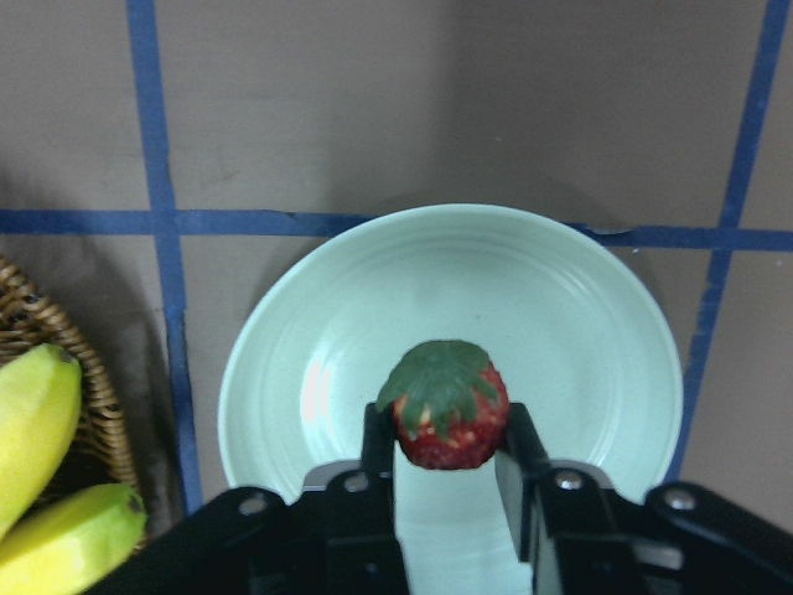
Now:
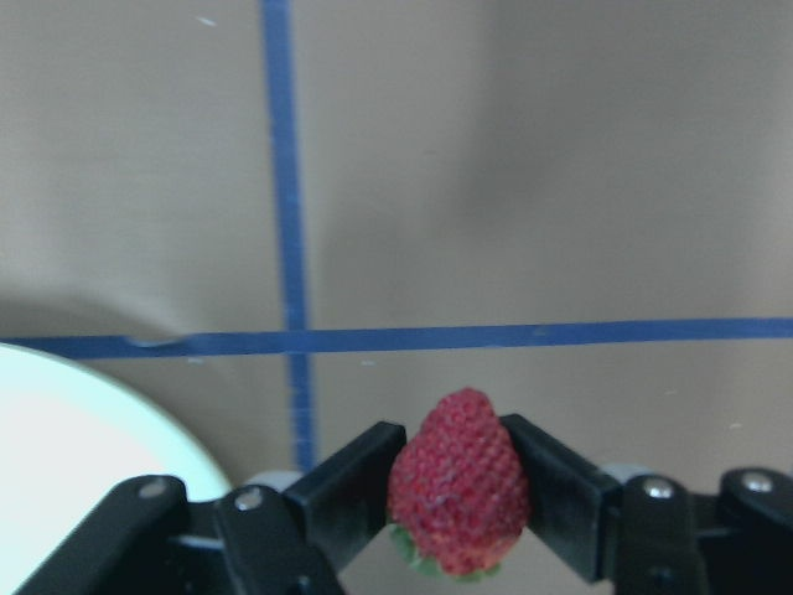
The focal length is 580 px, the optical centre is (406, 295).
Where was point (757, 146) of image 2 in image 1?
out of view
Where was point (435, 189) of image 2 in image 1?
out of view
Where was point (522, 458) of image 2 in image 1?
on the gripper
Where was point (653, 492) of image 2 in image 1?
on the gripper
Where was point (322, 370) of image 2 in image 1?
[740, 267]
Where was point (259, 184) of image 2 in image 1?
[738, 87]
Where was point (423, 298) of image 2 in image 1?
out of view
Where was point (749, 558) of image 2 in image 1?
on the gripper
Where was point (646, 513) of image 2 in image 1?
on the gripper
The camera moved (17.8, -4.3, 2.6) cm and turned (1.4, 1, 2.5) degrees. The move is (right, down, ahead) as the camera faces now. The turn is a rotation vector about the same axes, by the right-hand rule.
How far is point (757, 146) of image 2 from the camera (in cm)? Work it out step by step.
In image 1: out of view, so can't triangulate
Estimated depth ≈ 22.6 cm
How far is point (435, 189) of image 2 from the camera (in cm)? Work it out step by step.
In image 1: out of view, so can't triangulate
Estimated depth ≈ 21.7 cm
